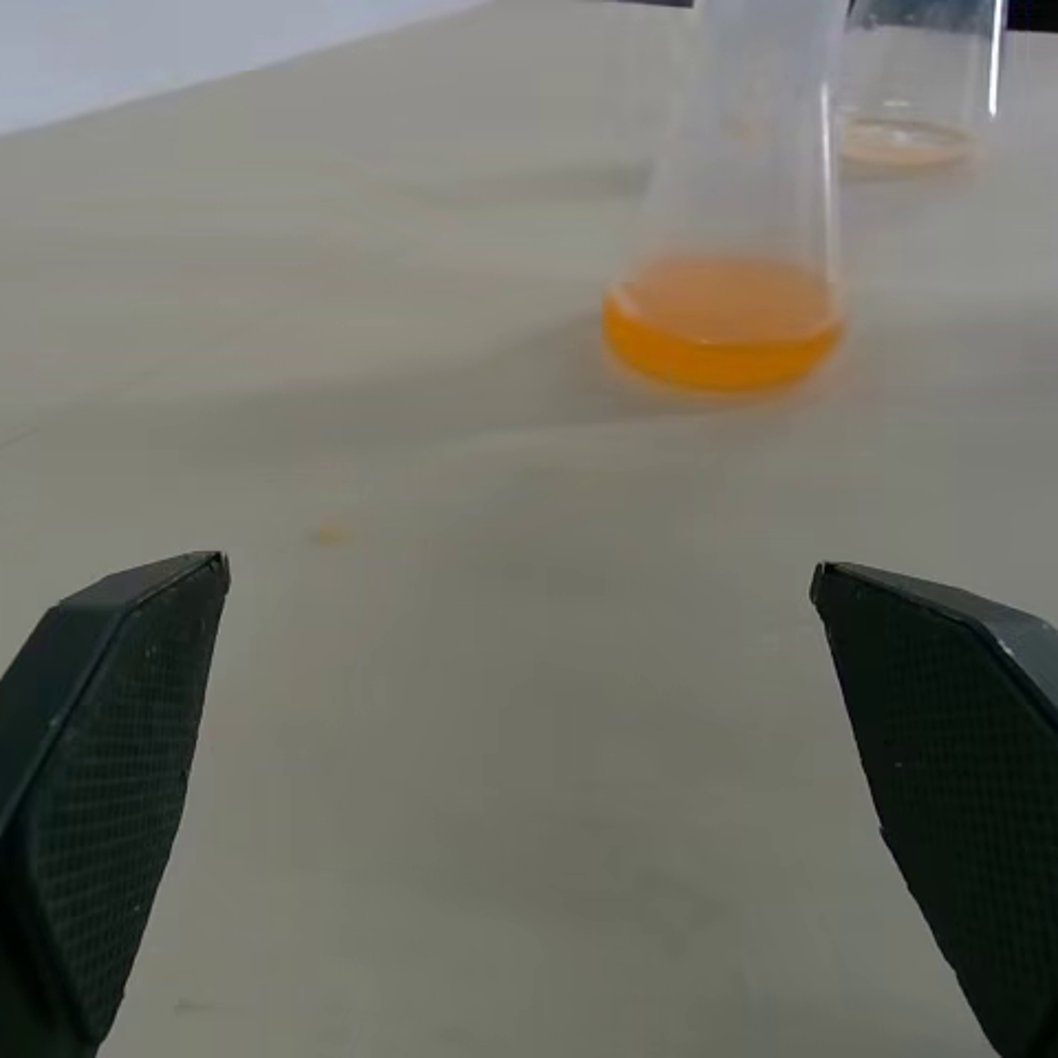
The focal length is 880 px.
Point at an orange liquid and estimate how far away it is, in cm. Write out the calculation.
Position in the image: (697, 347)
Edge pixels: (605, 322), (840, 322)
Span in the image = 840 - 605 = 235 px
Real span ≈ 8.1 cm
Depth = focal length · real span / span in the image = 880 · 8.1 / 235 = 30.3 cm
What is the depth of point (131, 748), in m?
0.072
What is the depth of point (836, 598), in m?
0.098
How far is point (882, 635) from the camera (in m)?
0.088
